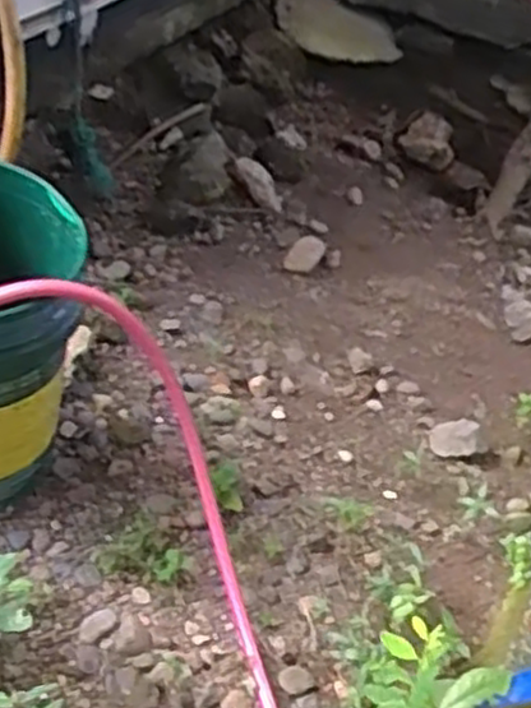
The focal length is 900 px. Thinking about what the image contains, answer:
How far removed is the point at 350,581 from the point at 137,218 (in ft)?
2.737

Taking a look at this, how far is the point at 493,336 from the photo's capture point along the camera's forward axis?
1.618 meters

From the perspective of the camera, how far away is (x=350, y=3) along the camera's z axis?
236.6 cm

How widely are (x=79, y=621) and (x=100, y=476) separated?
0.753 feet

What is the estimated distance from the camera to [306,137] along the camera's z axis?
207.0 cm

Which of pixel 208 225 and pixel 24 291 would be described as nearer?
pixel 24 291

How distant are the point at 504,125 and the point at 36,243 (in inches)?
61.82

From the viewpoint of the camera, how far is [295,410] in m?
1.344

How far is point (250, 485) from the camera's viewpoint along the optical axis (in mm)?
1192

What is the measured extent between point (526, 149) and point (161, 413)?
1.205 m

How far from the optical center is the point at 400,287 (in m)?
1.681

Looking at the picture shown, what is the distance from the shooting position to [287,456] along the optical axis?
126.6cm

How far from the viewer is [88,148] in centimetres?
166.4

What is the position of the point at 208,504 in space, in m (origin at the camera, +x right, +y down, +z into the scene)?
(-0.073, 0.195, 1.136)

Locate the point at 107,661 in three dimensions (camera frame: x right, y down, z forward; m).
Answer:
(-0.179, 0.348, 0.969)

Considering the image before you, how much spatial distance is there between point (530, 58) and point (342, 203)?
0.793m

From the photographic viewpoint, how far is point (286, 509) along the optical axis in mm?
1186

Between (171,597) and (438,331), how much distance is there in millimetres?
762

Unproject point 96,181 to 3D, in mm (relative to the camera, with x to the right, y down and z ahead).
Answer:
(-304, -294, 1684)
